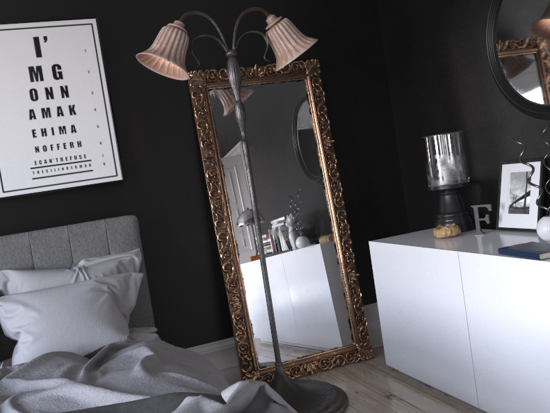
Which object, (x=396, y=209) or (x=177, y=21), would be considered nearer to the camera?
(x=177, y=21)

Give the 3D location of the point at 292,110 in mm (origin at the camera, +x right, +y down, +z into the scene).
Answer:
(123, -684, 4419)

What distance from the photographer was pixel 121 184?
13.3 ft

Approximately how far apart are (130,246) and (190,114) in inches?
39.3

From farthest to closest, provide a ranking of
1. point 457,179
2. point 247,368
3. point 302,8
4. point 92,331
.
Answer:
point 302,8, point 247,368, point 457,179, point 92,331

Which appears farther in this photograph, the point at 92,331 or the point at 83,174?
the point at 83,174

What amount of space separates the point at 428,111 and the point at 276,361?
6.63ft

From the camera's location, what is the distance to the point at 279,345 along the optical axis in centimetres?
424

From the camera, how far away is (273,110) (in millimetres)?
4370

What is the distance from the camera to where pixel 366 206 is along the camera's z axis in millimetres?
4696

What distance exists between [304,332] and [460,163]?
1548 mm

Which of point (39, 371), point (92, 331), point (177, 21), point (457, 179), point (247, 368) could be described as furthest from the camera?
point (247, 368)

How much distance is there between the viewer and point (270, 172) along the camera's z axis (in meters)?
4.32

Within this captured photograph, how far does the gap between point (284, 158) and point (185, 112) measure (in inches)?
29.9

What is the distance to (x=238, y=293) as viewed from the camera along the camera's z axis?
4.15 m

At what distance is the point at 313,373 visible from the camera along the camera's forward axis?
14.1 feet

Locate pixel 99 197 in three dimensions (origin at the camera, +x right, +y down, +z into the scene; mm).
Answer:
(-1147, -57, 3994)

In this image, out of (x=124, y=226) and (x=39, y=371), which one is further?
(x=124, y=226)

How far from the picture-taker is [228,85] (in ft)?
13.9

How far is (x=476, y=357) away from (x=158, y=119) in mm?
2455

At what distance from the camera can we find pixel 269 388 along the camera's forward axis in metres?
2.06

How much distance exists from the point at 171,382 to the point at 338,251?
2.20 metres

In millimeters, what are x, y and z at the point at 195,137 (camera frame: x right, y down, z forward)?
(-550, -475, 4219)
